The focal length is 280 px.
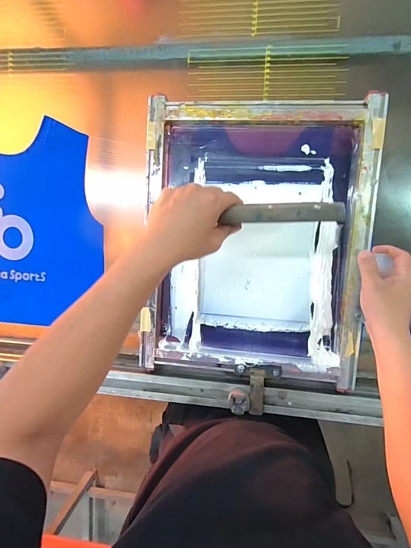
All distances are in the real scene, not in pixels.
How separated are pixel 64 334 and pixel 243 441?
29.3cm

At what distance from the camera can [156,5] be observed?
4.017ft

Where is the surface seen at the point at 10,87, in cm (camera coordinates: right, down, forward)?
(-42.1, -40.3, 60.0)

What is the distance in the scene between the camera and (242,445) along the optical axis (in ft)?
1.27

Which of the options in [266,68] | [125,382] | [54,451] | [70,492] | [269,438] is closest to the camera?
[54,451]

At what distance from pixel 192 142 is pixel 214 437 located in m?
0.50

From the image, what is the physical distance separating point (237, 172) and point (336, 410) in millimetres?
467

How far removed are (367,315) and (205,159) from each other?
0.38 meters

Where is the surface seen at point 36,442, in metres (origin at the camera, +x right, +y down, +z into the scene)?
(-0.155, 0.155, 0.255)

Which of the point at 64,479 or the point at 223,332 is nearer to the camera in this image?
the point at 223,332

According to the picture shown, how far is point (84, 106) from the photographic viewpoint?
118.5 cm

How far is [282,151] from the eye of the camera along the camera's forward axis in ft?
1.62

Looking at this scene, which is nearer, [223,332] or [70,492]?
[223,332]

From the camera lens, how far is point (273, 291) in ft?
1.71

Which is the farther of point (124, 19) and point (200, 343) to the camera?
point (124, 19)

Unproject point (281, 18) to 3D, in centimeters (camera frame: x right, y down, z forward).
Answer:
(13.3, -44.9, 48.7)

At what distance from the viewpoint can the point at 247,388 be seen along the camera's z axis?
0.51 meters

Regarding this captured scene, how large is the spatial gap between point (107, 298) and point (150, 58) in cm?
49.2

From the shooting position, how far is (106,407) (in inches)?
55.17

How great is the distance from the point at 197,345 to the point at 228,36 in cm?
56.7

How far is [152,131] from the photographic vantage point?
1.620ft

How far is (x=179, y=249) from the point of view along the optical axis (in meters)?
0.33

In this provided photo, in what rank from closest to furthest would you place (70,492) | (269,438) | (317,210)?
1. (317,210)
2. (269,438)
3. (70,492)
